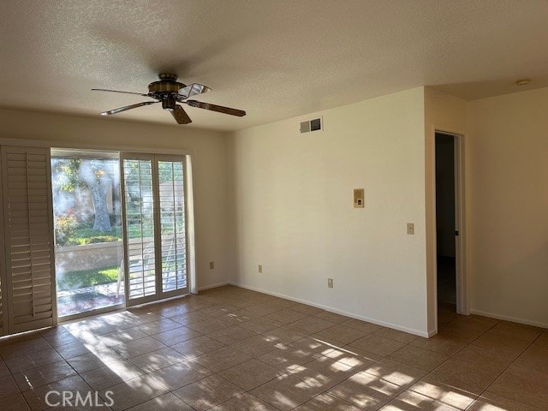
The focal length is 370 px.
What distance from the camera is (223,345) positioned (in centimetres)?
363

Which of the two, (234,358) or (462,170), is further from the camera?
(462,170)

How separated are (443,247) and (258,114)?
5.46 m

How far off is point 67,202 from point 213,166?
2.14m

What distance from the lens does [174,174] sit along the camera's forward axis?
539cm

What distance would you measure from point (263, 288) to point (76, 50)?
399cm

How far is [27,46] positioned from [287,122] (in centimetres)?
318

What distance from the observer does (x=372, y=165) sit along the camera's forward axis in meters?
4.08

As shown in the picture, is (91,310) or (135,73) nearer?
(135,73)

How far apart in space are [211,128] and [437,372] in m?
4.29

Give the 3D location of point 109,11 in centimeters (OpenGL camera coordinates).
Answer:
(-89, 104, -201)

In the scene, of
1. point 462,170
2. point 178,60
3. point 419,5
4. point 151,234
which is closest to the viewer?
point 419,5

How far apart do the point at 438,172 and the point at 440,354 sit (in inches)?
217

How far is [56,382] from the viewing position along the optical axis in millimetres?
2984

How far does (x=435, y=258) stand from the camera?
12.6 ft

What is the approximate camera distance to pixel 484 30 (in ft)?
7.72

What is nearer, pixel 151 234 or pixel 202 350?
pixel 202 350

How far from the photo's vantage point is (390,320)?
3998mm

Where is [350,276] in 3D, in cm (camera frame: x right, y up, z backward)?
(89, -83, -436)

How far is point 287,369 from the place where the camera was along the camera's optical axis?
10.2 feet

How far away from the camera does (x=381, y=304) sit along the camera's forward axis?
4066 millimetres

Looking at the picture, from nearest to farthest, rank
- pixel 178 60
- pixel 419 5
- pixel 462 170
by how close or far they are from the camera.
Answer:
pixel 419 5, pixel 178 60, pixel 462 170

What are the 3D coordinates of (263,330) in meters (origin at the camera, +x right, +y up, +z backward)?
(-0.11, -1.34, -4.00)
